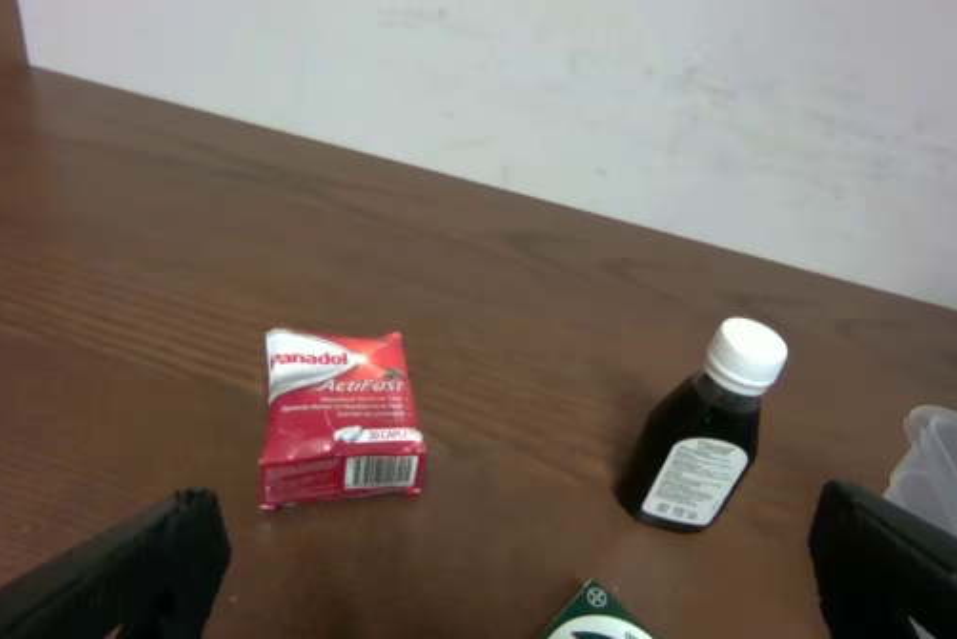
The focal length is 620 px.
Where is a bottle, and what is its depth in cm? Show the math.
Position in the image: (696, 449)
Endpoints: (662, 403), (756, 450)
Size in the image = √((756 − 662)² + (450 − 403)²) = 105 px
Real size ≈ 4.5 cm
Distance = focal length × real size / size in the image = 620 × 4.5 / 105 = 26.6 cm
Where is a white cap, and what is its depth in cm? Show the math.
Position in the image: (748, 351)
Endpoints: (712, 340), (778, 373)
Size in the image = √((778 − 712)² + (373 − 340)²) = 74 px
Real size ≈ 3.0 cm
Distance = focal length × real size / size in the image = 620 × 3.0 / 74 = 25.1 cm
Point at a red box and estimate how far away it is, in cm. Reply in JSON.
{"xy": [344, 449], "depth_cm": 26.5}
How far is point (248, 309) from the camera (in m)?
0.38
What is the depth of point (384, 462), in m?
0.28
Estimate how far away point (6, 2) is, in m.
0.59
